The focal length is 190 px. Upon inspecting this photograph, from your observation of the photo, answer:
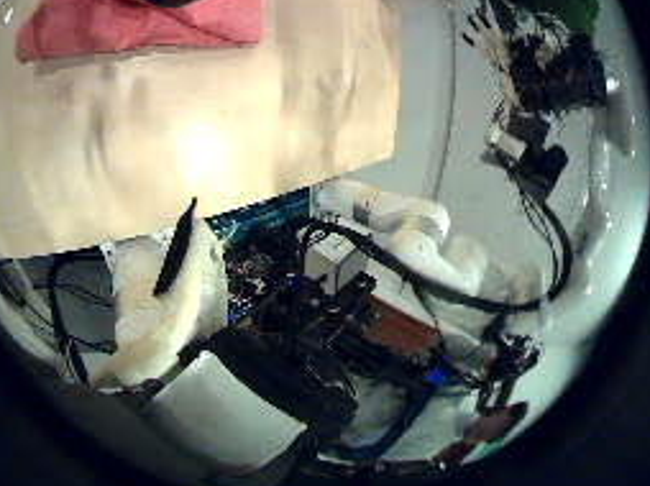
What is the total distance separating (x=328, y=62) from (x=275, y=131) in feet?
0.646

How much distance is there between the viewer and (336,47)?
0.260 meters

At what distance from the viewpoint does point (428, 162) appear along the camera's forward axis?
1019 mm

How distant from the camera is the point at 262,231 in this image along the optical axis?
44.4 centimetres

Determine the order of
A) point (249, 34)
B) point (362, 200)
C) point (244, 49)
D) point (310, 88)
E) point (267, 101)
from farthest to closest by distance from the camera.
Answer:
point (362, 200) → point (310, 88) → point (267, 101) → point (244, 49) → point (249, 34)

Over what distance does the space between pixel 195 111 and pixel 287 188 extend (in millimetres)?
226

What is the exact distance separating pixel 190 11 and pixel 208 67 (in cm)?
8.3

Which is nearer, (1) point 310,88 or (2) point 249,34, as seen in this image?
(2) point 249,34

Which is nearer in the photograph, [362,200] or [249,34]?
[249,34]

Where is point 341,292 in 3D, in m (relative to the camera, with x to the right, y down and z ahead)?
(0.024, 0.073, 0.297)

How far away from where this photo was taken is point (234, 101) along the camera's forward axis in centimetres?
19.9

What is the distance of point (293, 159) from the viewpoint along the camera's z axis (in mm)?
342

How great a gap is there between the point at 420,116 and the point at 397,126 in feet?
0.519

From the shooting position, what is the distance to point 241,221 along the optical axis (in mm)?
388

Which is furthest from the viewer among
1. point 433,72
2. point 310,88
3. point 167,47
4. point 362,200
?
point 433,72

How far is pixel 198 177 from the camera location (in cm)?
23.0

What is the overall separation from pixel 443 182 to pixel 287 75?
1102 millimetres

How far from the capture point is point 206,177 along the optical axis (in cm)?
23.8

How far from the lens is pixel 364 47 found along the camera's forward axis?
0.314 meters

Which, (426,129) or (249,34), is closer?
(249,34)

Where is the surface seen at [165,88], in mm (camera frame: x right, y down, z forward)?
(-192, -158, 127)

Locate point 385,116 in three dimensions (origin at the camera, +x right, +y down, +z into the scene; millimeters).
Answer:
(215, -395, 534)

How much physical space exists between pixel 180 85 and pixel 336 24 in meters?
0.353
